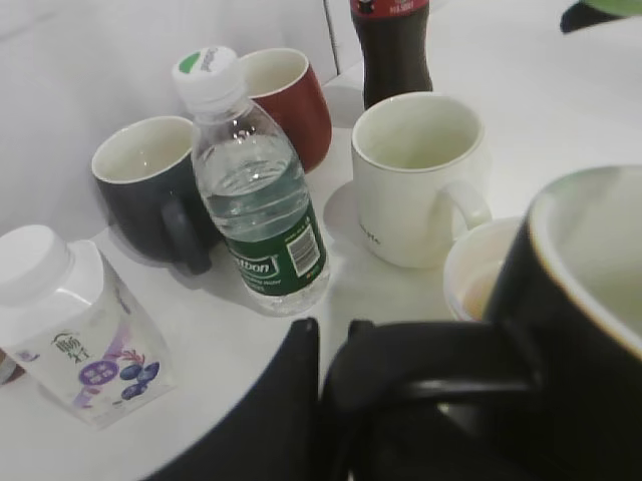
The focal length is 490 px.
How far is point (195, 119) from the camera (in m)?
0.243
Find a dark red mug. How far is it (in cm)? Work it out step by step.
Pixel: (292, 100)
Edges: (265, 49), (321, 161)
Size in the image = √((321 - 265)² + (161 - 49)²) = 125 px
Actual size ≈ 10.6 cm
Depth = focal length · actual size / size in the image = 490 · 10.6 / 125 = 41.6 cm
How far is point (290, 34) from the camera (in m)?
0.481
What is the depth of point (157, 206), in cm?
33.1
